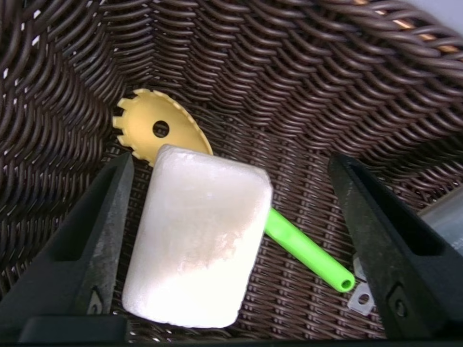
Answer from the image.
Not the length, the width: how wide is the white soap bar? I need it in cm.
approx. 5.9 cm
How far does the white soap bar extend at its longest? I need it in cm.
approx. 8.4 cm
